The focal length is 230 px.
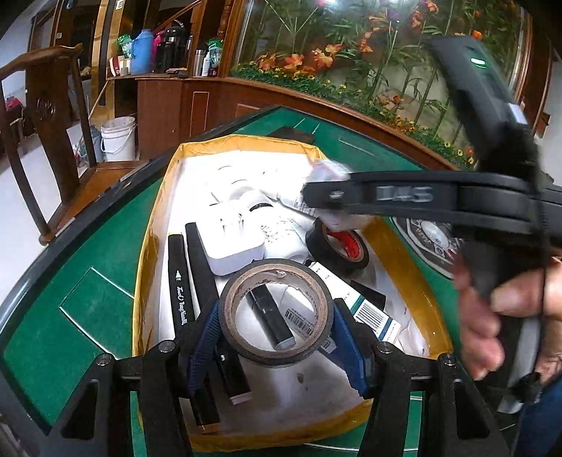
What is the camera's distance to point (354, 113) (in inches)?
44.23

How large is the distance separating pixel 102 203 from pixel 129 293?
0.360 ft

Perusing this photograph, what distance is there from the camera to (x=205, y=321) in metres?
0.09

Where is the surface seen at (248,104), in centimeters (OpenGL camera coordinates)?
(-19.3, 75.6, -123.3)

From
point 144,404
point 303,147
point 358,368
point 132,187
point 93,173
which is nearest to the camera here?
point 144,404

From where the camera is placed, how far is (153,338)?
0.10 meters

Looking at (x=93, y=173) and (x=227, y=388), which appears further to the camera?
(x=93, y=173)

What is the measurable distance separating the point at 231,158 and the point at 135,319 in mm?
224

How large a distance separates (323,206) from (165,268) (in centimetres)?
11.6

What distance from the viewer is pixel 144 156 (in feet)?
4.79

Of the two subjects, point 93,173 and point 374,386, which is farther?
point 93,173

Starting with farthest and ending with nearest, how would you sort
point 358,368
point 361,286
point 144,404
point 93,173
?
point 93,173 → point 361,286 → point 358,368 → point 144,404

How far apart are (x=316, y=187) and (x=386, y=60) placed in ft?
4.48

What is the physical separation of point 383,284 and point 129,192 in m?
0.26

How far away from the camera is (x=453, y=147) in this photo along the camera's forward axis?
1088 mm

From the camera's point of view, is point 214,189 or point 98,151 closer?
point 214,189

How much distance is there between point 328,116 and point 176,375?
134.0 centimetres

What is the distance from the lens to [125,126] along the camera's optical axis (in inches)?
51.79

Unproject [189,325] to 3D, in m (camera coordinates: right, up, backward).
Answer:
(-0.039, -0.041, -0.086)

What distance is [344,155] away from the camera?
1.447 ft

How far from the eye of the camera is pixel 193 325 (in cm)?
8.6

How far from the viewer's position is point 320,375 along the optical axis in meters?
0.12

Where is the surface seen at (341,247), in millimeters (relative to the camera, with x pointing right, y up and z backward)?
(52, -16, -191)
